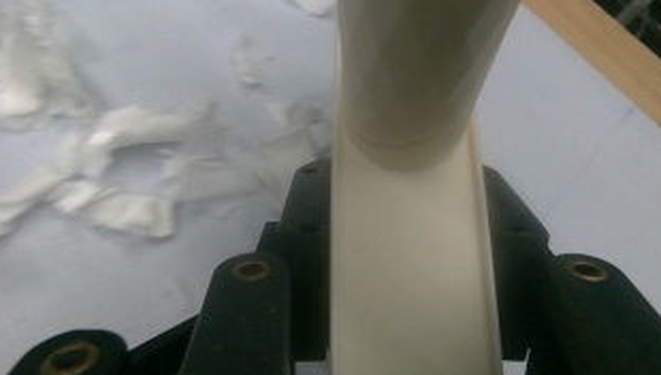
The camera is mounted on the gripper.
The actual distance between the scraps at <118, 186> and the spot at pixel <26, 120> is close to 1.4 inches.
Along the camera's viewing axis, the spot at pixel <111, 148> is 6.0 inches out.
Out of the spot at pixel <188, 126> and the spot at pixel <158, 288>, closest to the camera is the spot at pixel <158, 288>.
